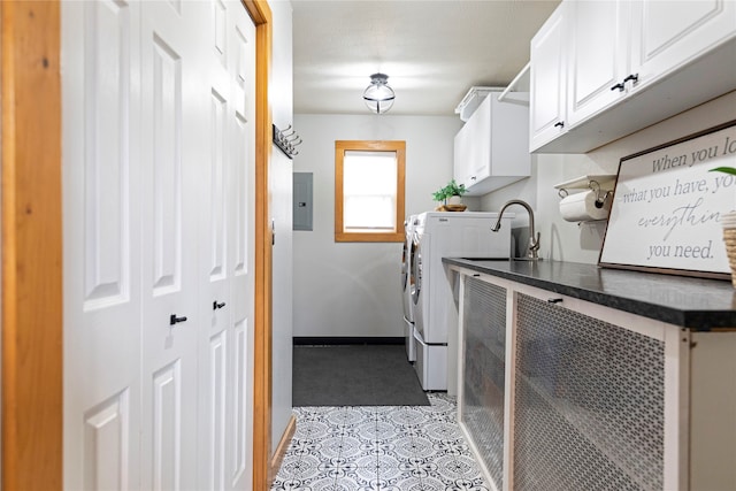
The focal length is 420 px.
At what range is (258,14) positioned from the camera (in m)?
1.62

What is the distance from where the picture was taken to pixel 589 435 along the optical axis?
3.59 feet

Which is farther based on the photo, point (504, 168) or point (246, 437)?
point (504, 168)

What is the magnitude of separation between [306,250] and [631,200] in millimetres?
3091

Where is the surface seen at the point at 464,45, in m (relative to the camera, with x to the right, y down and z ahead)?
(0.63, -1.32, 2.77)

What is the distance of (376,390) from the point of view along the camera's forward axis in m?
3.02

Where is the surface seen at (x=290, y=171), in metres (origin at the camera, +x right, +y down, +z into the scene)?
(-0.42, -0.40, 2.28)

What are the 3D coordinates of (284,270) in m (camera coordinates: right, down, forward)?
(-0.43, 0.13, 2.16)

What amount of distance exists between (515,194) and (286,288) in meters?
2.04

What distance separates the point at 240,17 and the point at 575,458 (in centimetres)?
176

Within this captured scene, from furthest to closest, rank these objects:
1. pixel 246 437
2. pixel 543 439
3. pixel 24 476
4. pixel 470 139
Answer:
pixel 470 139
pixel 246 437
pixel 543 439
pixel 24 476

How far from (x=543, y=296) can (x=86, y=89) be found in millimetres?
1222

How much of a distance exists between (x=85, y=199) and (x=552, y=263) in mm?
2242

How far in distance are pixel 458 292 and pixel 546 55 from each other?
1.55 m

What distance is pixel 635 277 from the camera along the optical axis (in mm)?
1435

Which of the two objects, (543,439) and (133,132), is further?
(543,439)

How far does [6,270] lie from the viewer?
513mm

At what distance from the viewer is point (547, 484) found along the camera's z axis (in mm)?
1295

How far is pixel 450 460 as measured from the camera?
2082 millimetres

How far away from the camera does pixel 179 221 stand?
103 cm

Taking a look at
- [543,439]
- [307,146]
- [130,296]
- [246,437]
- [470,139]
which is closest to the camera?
[130,296]

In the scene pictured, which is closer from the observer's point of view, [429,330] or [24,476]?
[24,476]

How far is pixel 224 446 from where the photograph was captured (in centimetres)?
137
